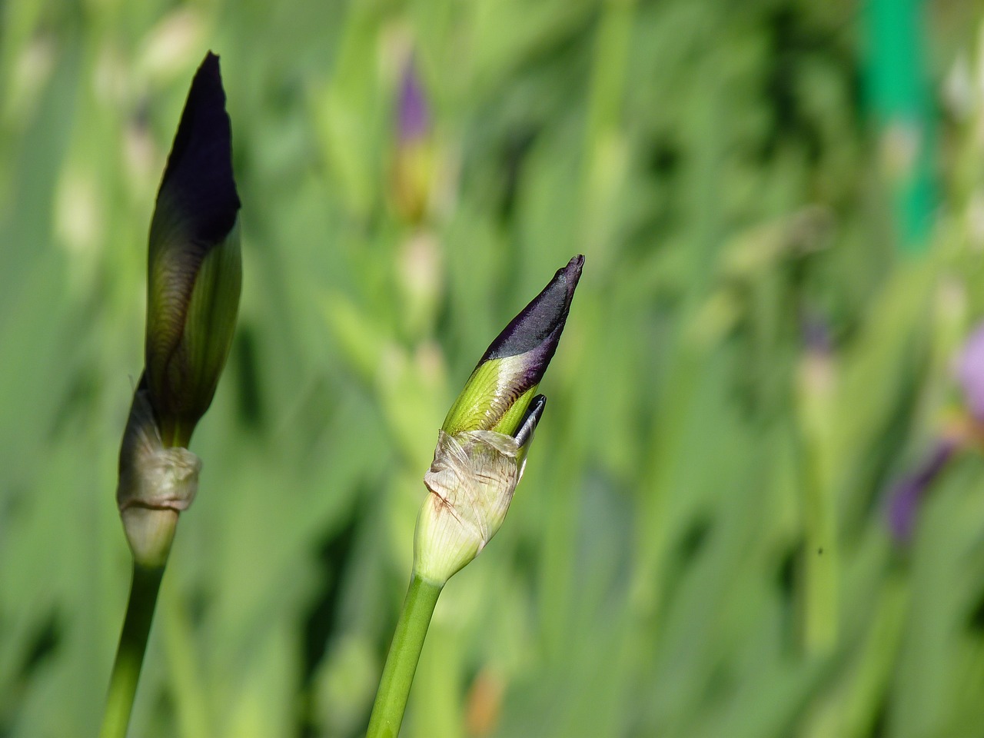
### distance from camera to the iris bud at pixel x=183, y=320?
260 millimeters

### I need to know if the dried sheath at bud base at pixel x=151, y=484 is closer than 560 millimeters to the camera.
yes

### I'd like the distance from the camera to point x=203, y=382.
265 millimeters

